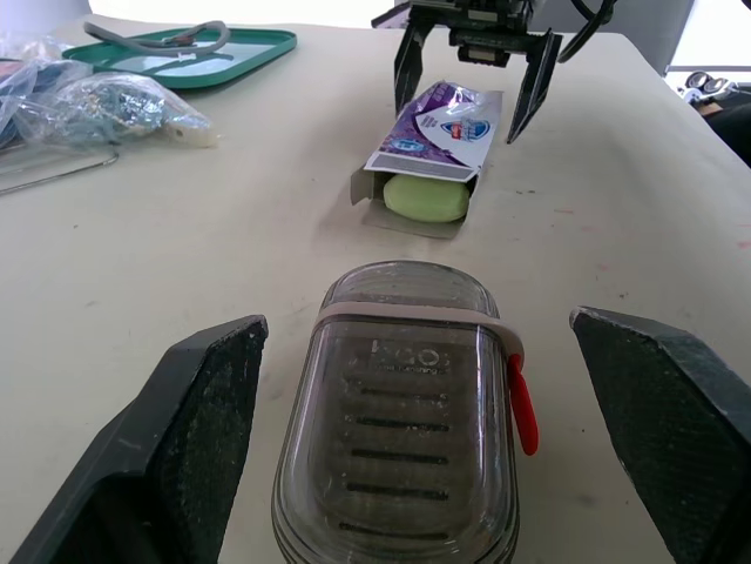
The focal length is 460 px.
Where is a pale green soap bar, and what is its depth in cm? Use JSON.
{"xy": [424, 196], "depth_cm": 24.9}
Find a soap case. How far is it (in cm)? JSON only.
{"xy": [405, 447], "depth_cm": 11.4}
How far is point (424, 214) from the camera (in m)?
0.25
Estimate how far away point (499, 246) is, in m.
0.24
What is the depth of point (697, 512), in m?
0.06
